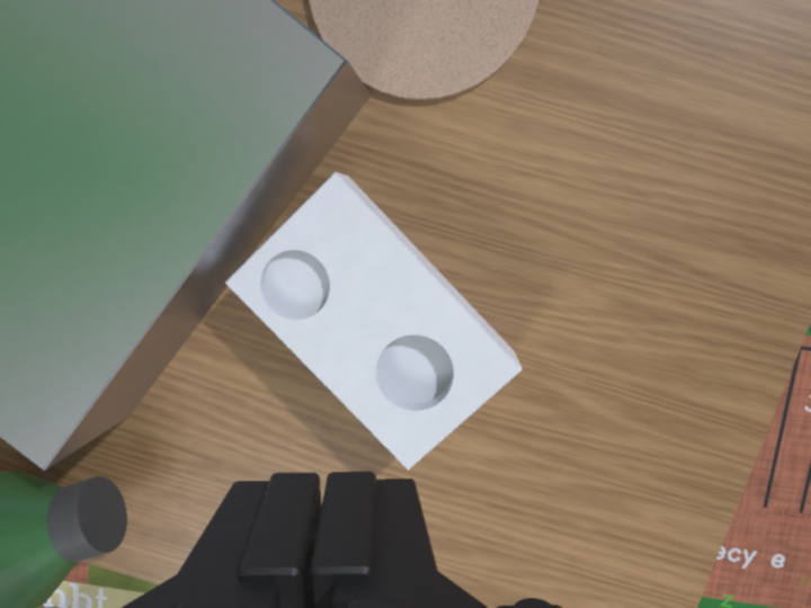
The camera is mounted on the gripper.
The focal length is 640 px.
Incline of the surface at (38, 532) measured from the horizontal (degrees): 37
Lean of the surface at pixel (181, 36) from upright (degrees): 90
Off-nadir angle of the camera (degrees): 9
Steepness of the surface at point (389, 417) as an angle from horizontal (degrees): 0
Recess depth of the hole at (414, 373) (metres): 0.01
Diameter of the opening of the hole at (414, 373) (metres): 0.03
